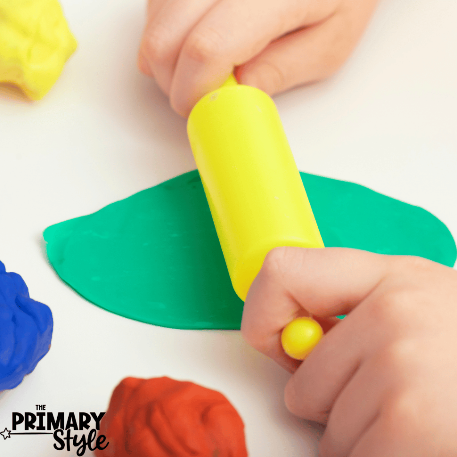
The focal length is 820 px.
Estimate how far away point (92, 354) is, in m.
0.27
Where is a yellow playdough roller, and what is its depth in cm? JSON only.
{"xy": [251, 189], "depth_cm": 28.2}
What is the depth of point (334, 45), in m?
0.37
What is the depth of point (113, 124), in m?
0.36
